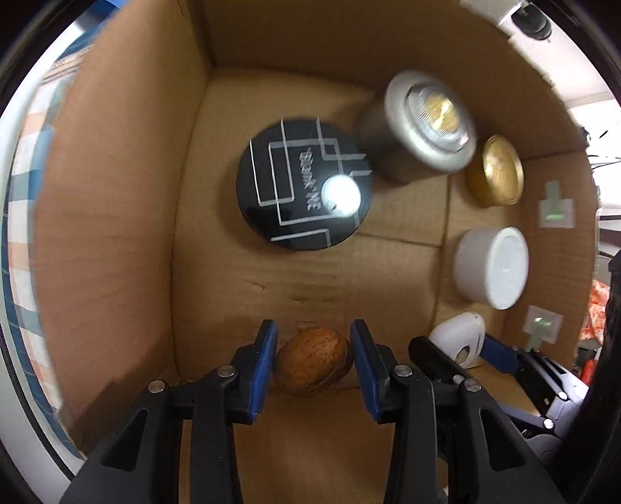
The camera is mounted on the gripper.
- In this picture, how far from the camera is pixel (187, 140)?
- 4.8 in
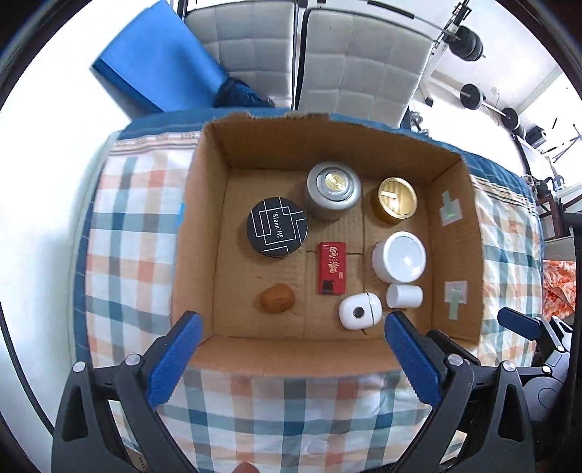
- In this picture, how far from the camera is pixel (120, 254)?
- 10.8 in
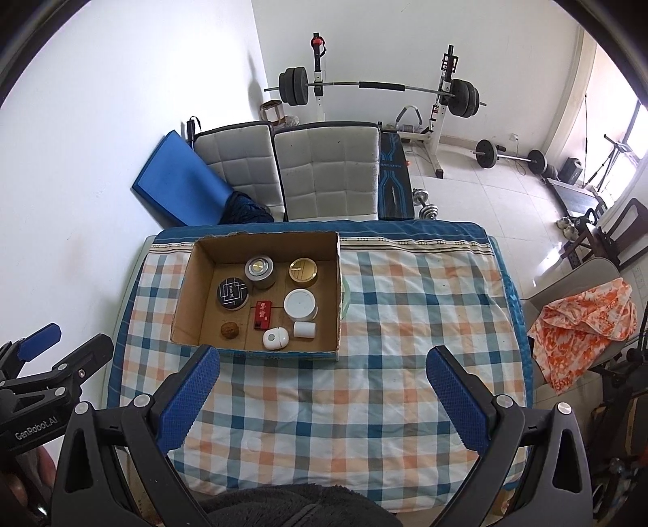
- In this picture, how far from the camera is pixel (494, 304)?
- 19.6 in
